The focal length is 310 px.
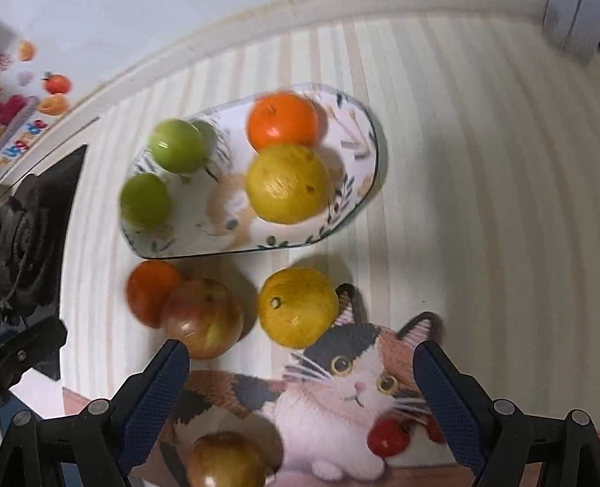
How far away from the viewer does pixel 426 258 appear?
0.222 metres

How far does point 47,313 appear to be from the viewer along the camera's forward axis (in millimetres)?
360

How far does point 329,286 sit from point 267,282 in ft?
0.139

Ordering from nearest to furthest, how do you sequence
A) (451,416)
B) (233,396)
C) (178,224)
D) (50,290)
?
(451,416) → (233,396) → (178,224) → (50,290)

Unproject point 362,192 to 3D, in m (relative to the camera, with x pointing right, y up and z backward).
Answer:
(0.046, 0.038, -0.222)

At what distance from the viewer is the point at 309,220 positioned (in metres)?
0.246

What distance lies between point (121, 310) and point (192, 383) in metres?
0.128

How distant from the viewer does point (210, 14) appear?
303 millimetres

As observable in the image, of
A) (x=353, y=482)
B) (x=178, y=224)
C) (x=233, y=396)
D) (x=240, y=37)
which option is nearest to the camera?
(x=353, y=482)

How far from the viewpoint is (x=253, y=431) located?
8.96 inches

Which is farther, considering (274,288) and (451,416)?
(274,288)

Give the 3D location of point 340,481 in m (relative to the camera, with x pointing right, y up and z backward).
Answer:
(0.034, -0.195, -0.194)

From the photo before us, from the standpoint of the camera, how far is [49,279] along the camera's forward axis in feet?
1.226

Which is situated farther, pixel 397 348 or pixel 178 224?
pixel 178 224

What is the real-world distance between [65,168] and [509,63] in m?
0.698

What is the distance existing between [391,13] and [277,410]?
1.488ft

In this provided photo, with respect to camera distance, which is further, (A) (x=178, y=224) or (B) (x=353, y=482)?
(A) (x=178, y=224)

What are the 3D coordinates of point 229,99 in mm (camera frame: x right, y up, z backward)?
(-84, 172, -330)

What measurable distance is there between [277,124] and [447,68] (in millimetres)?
194

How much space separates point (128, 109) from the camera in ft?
1.334

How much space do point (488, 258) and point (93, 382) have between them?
457 mm

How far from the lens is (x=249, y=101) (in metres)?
0.282

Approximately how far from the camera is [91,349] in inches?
12.25
